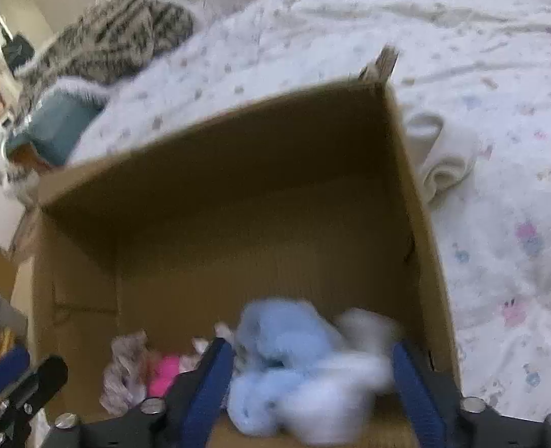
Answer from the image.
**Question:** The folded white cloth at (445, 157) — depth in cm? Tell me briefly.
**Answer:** About 22.0 centimeters.

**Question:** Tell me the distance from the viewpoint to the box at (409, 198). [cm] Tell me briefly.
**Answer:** Estimated at 14.0 centimeters.

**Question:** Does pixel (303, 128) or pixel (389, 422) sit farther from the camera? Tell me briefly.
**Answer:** Pixel (303, 128), it's more distant.

